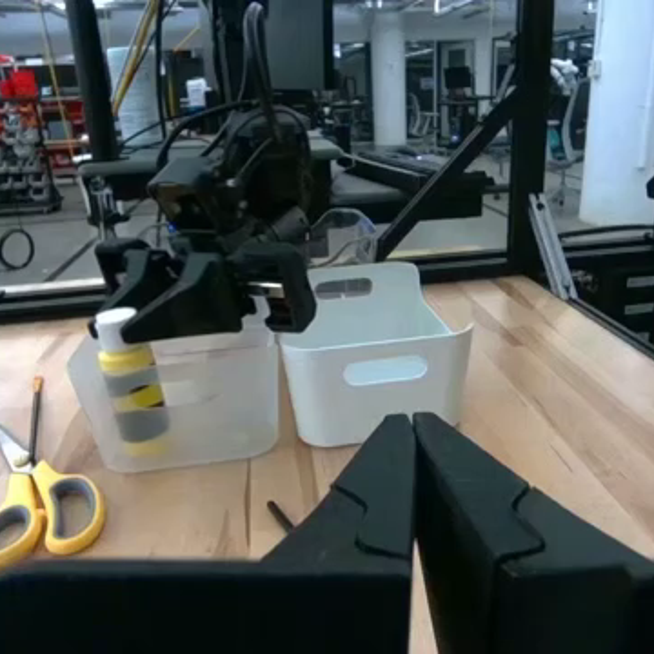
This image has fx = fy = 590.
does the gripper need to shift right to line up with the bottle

no

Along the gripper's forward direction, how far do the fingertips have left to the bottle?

~10.0 in

